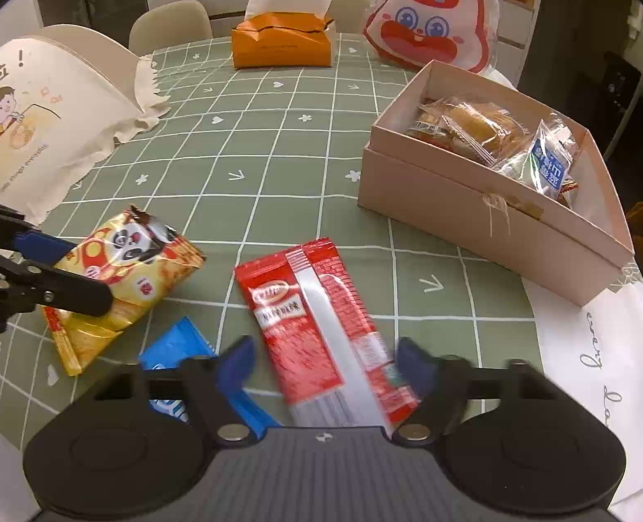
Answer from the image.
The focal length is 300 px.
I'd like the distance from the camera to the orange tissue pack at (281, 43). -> around 36.8cm
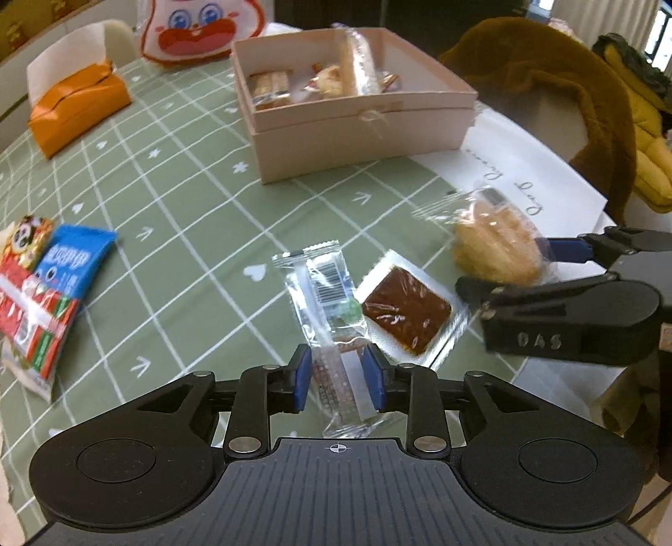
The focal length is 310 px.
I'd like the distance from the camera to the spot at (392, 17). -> around 163.6cm
